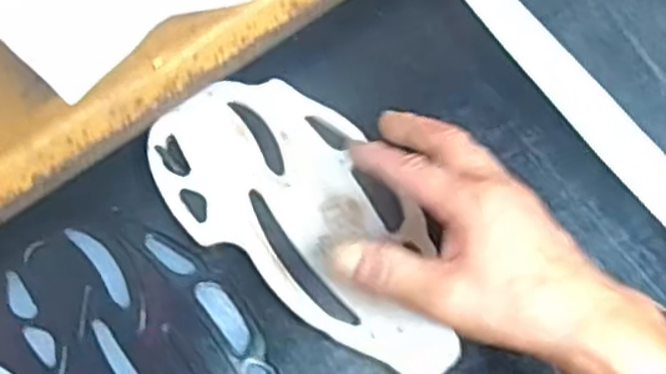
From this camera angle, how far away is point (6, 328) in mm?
485

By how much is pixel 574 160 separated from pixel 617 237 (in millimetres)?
58

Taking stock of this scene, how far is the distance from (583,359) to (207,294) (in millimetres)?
228

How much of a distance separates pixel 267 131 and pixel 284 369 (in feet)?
0.507

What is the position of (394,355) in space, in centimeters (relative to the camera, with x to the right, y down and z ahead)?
(3.6, 10.2, 48.8)

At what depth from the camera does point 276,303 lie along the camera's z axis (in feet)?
1.654

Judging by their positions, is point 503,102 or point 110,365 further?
point 503,102

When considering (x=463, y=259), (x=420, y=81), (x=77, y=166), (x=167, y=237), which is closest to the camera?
(x=463, y=259)

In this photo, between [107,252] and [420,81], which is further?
[420,81]

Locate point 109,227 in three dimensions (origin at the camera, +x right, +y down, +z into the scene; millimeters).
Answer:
(-149, 27, 511)

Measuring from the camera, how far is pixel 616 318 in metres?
0.394

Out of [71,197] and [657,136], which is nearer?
[71,197]

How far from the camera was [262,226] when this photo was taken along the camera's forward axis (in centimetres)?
50.5

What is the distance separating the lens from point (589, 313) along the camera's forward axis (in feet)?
1.287

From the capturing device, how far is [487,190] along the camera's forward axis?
418 millimetres

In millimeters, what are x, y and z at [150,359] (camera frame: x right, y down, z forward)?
(-116, 110, 491)

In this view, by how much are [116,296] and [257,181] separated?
0.118m

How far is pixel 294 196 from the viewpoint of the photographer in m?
0.510

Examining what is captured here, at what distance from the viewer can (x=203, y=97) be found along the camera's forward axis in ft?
1.723

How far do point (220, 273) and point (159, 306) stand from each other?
4.5 centimetres

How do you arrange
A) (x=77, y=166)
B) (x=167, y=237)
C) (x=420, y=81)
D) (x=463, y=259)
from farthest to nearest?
(x=420, y=81) > (x=167, y=237) > (x=77, y=166) > (x=463, y=259)

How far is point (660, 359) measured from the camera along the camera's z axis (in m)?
0.385
